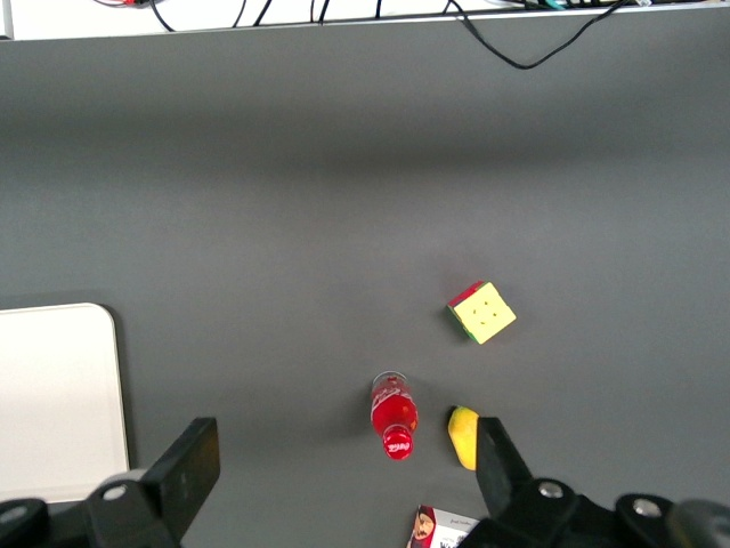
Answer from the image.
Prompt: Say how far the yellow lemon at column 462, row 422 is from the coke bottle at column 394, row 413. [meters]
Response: About 0.142 meters, straight-line.

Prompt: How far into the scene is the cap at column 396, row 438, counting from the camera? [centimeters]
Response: Its depth is about 41.4 centimeters.

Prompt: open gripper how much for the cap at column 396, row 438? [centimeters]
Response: Around 2.7 centimeters, I'd say.

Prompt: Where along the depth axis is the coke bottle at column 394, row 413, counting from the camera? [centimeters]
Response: Estimated at 45.7 centimeters.

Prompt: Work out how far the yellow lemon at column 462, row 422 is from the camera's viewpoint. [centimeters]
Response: The camera is 55.6 centimeters from the yellow lemon at column 462, row 422.

